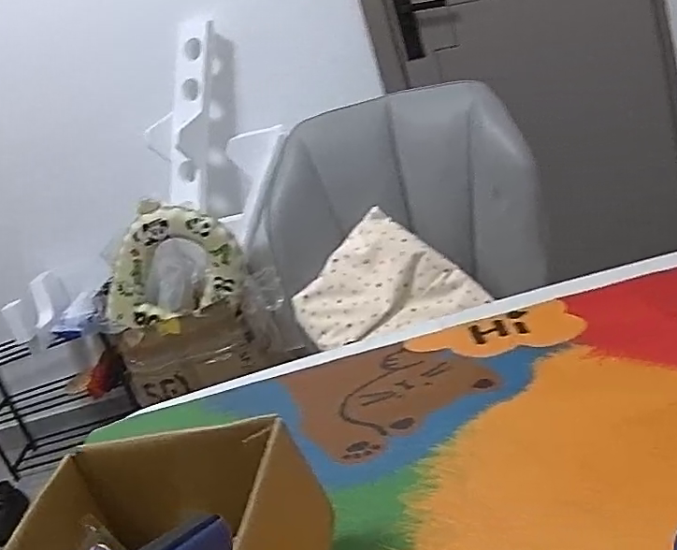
does the point at 246,260 sit further than 87cm away from the lens
(a) Yes
(b) No

(a)

Say the depth of the point at 8,363.
(a) 233cm
(b) 482cm

(a)

hey which is further back, the point at 111,142 or the point at 467,304
(a) the point at 111,142
(b) the point at 467,304

(a)

what is distance of the point at 183,22 to the camera
(a) 136cm
(b) 195cm

(b)

What's the 3D distance the point at 518,535 to the point at 8,363?
(a) 910cm
(b) 369cm
(c) 235cm
(d) 579cm

(c)

Do you think the point at 152,114 or the point at 518,535 is closer to the camera?
(a) the point at 152,114
(b) the point at 518,535

(b)

